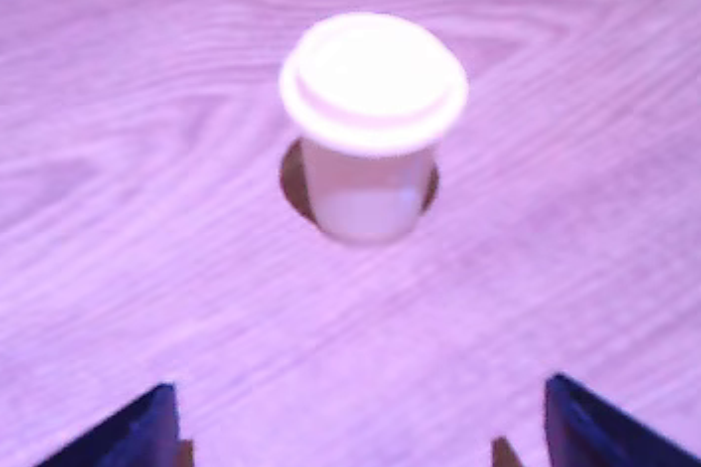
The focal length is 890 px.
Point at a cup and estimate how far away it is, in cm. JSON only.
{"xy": [376, 90], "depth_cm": 16.9}
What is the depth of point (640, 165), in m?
0.216
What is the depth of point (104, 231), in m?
0.202
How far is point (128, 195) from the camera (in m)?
0.210
